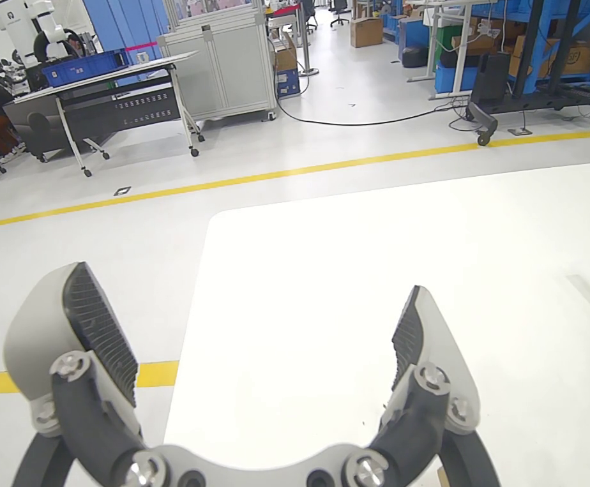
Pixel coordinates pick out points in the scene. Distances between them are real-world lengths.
Question: For the log: distance between the spot at x=417, y=156 and the spot at x=463, y=12? No need to be exact.
Answer: 1.8 m

Question: So how far is the spot at x=543, y=314 from the spot at x=55, y=172? No need to be exact.
Answer: 4.0 m

Question: What is the range offset of the spot at x=50, y=29 behind the spot at x=417, y=156? No need to be exact.
Answer: 0.8 m

Question: 6 m: is the spot at x=463, y=12 farther than that from the camera? Return a boolean.
Answer: false

Question: Can you tell me which is farther away, the spot at x=443, y=106 or the spot at x=543, y=314?
Answer: the spot at x=443, y=106

Question: farther from camera: the spot at x=262, y=164 than the spot at x=55, y=172? Return a boolean.
Answer: false

Question: Based on this photo, what's the distance between the spot at x=262, y=164 and the spot at x=443, y=106? No need to be exact.
Answer: 1.7 m

